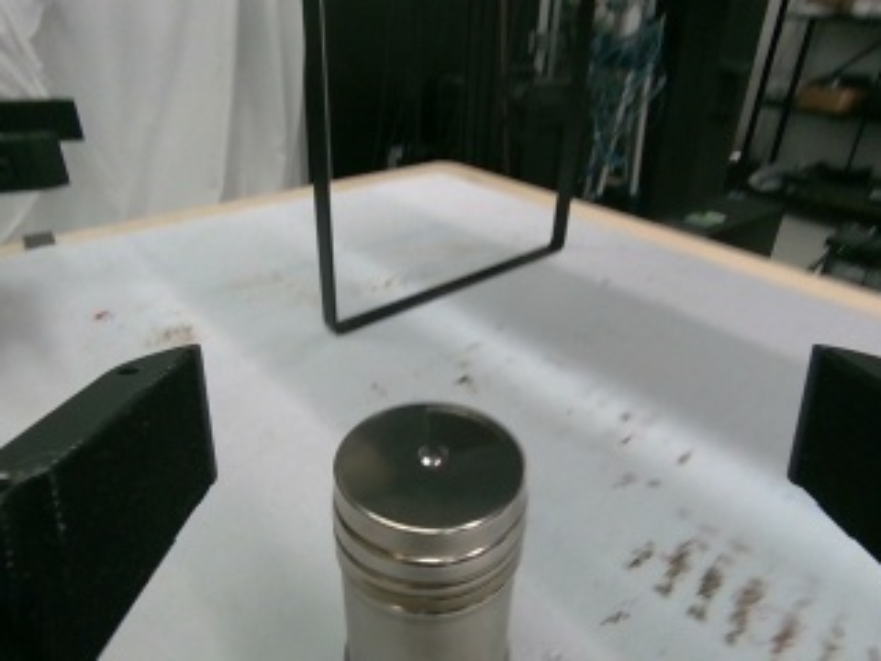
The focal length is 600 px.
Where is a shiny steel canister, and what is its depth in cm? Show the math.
Location: (428, 466)
Edge pixels: (337, 532), (521, 532)
Size in the image = 521 - 337 = 184 px
Real size: about 3.7 cm
Distance = focal length * real size / size in the image = 600 * 3.7 / 184 = 12.1 cm
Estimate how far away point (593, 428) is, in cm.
26.1
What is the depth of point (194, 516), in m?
0.212
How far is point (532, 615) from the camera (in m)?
0.182
